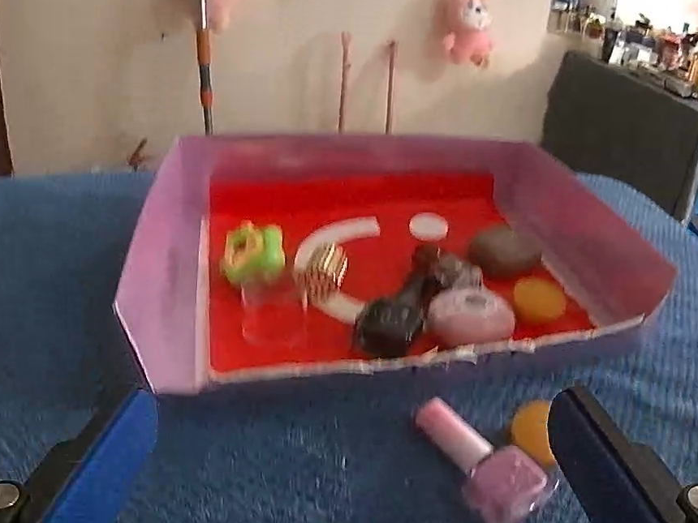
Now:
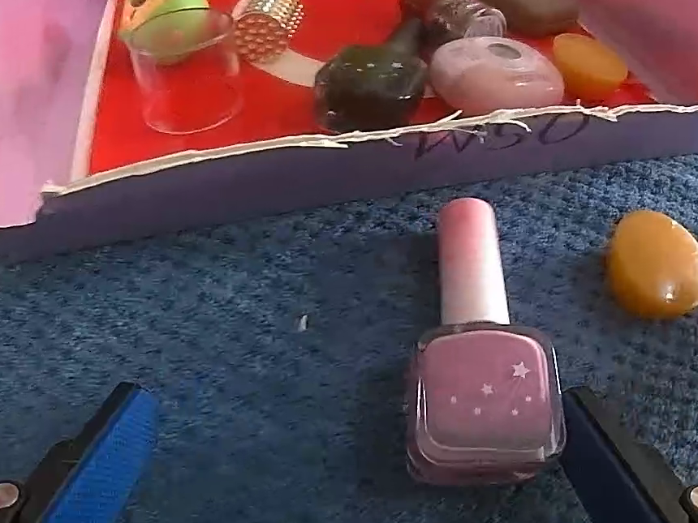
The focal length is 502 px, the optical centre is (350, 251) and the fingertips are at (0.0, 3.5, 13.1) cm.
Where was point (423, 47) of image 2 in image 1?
[424, 297]
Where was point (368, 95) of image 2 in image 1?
[387, 335]
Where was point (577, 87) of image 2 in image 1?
[526, 322]
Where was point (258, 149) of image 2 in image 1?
[326, 372]
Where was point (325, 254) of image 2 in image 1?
[358, 421]
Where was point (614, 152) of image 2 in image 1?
[547, 363]
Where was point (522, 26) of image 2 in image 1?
[495, 274]
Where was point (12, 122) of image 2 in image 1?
[159, 319]
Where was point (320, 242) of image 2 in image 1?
[354, 414]
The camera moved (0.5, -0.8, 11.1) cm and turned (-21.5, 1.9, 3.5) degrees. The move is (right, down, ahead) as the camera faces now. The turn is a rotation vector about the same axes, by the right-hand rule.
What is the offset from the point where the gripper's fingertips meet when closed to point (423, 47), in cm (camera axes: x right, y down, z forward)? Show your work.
Match in image 1: (424, 297)
Lens distortion: too large to triangulate
Depth ≈ 20.1 cm
Right of the camera ≈ 3.1 cm
Down from the camera ≈ -8.7 cm
Offset = (right, down, depth) - fingertips = (3.1, -8.7, 20.1) - (0.0, 3.5, 13.1) = (3.1, -12.2, 7.0) cm
Between the fingers? no
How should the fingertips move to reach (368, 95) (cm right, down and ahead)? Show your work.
Match in image 1: (387, 335)
Lens distortion: too large to triangulate
Depth ≈ 15.9 cm
Right of the camera ≈ 0.6 cm
Down from the camera ≈ -5.1 cm
Offset = (right, down, depth) - fingertips = (0.6, -5.1, 15.9) - (0.0, 3.5, 13.1) = (0.6, -8.6, 2.8) cm
Between the fingers? no
